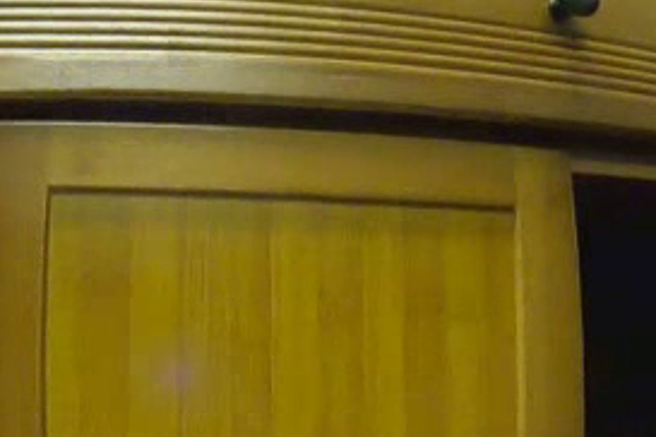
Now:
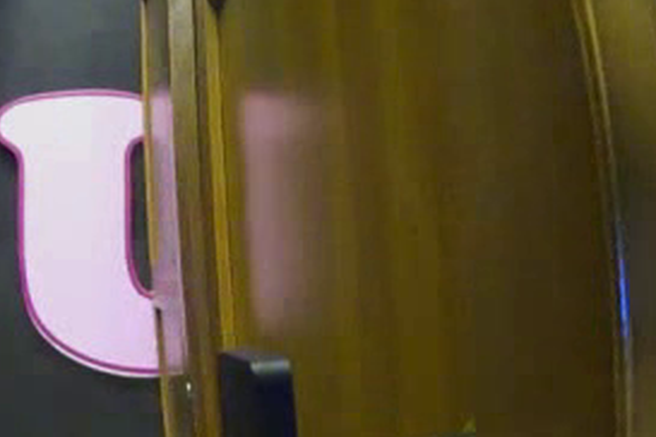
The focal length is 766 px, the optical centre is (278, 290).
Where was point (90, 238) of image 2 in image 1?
out of view
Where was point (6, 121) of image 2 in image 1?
out of view
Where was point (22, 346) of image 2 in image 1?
out of view
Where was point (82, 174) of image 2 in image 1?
out of view
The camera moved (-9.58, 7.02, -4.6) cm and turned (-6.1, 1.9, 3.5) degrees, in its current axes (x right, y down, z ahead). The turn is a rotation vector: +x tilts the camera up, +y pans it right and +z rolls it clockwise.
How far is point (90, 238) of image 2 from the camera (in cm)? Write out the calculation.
Match in image 1: out of view, so can't triangulate
Depth by eye ≈ 67.4 cm
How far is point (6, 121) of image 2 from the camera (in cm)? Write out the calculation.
Match in image 1: out of view, so can't triangulate
Depth by eye ≈ 64.7 cm
